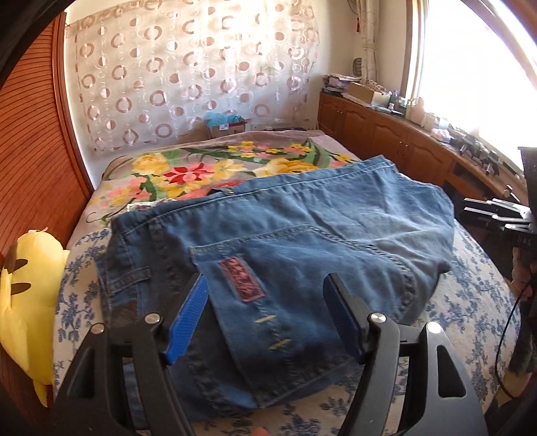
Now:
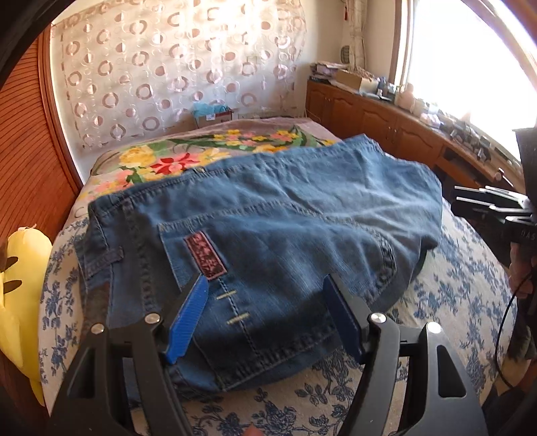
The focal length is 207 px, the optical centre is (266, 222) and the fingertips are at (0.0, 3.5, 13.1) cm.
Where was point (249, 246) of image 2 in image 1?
[287, 274]
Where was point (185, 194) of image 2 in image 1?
[216, 216]
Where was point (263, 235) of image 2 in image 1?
[299, 263]
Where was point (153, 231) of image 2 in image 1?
[184, 253]
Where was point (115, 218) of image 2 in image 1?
[141, 237]
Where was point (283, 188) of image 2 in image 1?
[309, 212]
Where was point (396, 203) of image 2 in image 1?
[414, 228]
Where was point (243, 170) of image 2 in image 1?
[271, 193]
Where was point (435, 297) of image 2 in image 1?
[445, 317]
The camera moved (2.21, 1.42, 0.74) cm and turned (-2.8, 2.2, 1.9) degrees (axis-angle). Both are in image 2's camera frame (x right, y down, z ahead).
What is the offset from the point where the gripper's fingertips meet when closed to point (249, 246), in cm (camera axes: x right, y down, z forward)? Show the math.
Same point in image 1: (287, 274)
Lens distortion: small
Corrected for the turn = (287, 274) rotated by (2.8, -2.2, -1.9) degrees = (280, 263)
Disparity in x = 280 - 249 = 31 px
Pixels from centre = 280 - 266 = 14 px
Depth = (focal length * move right - pixels from centre * move ahead) / disparity = (207 * 2.21 - 14 * 0.74) / 31 = (457.47 - 10.36) / 31 = 447.11 / 31 = 14.4 cm
Right of the camera = (x - centre x) * depth / focal length = (249 - 266) * 14.4 / 207 = -1.2 cm
Down from the camera = (y - centre y) * depth / focal length = (246 - 222) * 14.4 / 207 = 1.7 cm
Offset = (right, down, depth) - fingertips = (-1.2, 1.7, 14.4) - (0.0, 3.5, 13.1) = (-1.2, -1.8, 1.3) cm
Would the fingertips close on that exact spot? no
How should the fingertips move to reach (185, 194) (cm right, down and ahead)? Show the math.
Same point in image 1: (216, 216)
Lens distortion: too large to triangulate
Estimated depth: about 19.5 cm
Right of the camera: about -8.1 cm
Down from the camera: about -2.9 cm
Offset = (right, down, depth) - fingertips = (-8.1, -2.9, 19.5) - (0.0, 3.5, 13.1) = (-8.1, -6.4, 6.4) cm
Would the fingertips close on that exact spot? no
